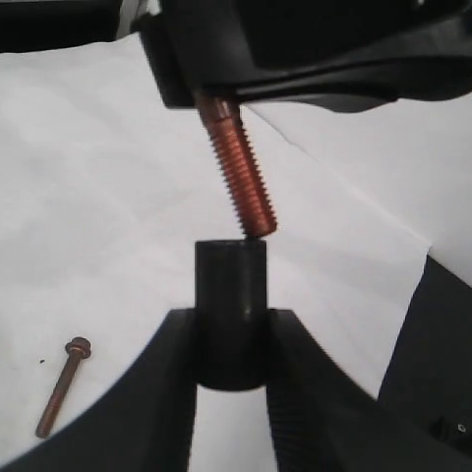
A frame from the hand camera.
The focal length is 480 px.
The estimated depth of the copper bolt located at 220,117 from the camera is 4 inches.
